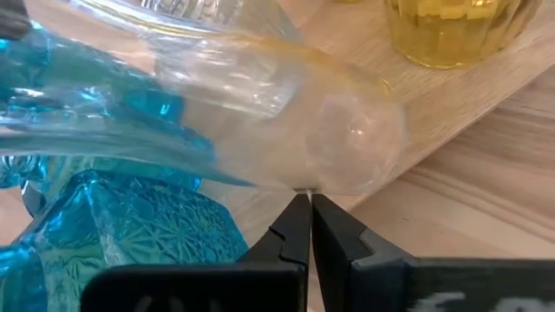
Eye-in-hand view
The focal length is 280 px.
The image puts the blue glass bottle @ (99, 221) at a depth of 10.4 cm.
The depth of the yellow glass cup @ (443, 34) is 11.3 cm.
